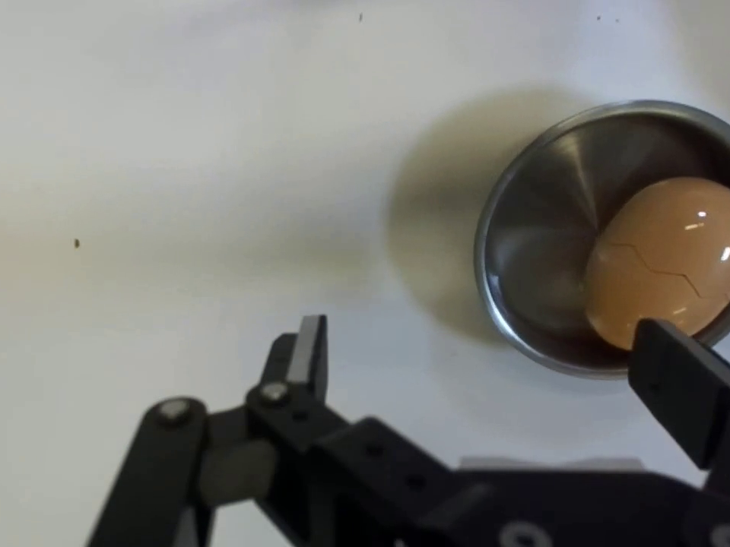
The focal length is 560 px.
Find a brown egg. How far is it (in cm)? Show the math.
Location: (674, 253)
Endpoints: (607, 340), (728, 188)
Size in pixels = √((728 − 607)² + (340 − 188)²) = 194 px
Actual size ≈ 6.1 cm
Distance = focal length × actual size ÷ size in pixels = 560 × 6.1 ÷ 194 = 17.6 cm
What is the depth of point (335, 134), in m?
0.21
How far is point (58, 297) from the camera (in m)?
0.25
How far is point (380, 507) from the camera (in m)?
0.08
